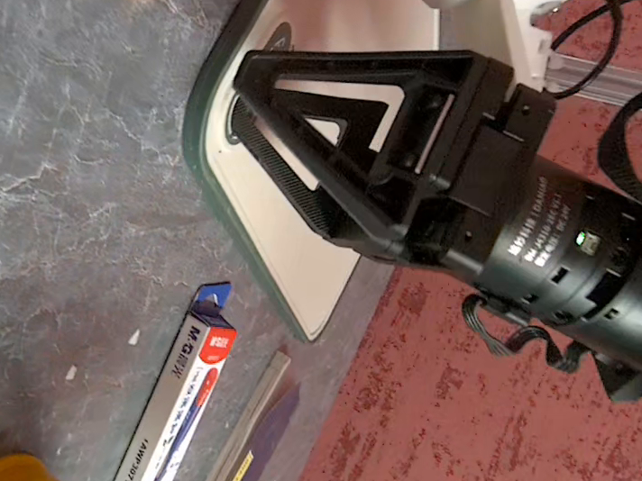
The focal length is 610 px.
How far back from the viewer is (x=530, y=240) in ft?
0.899

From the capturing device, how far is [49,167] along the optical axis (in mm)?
198

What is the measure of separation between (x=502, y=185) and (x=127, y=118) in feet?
0.453

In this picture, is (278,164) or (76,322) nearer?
(76,322)

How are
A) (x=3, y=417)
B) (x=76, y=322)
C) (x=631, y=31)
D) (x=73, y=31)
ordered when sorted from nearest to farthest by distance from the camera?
(x=73, y=31) < (x=3, y=417) < (x=76, y=322) < (x=631, y=31)

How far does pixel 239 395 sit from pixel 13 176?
0.353 metres

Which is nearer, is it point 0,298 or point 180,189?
point 0,298

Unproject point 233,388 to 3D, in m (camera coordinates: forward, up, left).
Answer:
(0.488, -0.107, 0.069)

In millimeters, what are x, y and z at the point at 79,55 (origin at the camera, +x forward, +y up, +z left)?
(191, 59, 80)

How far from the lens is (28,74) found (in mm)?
173

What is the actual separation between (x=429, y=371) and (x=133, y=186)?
725mm

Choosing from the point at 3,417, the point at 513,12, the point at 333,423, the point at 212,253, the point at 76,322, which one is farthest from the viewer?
the point at 333,423

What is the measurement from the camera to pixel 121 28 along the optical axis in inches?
8.12

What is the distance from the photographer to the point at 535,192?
27.4cm

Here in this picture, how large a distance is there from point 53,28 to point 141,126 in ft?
0.231

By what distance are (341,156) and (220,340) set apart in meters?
0.163

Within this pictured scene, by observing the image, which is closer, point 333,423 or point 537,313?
point 537,313

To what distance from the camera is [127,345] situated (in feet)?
0.994

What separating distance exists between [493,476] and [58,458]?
0.705 meters

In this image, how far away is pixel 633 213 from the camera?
0.291 meters

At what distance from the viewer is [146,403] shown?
350mm

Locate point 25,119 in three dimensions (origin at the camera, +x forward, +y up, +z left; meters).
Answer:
(0.179, 0.037, 0.093)

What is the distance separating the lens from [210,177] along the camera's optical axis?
30.6cm
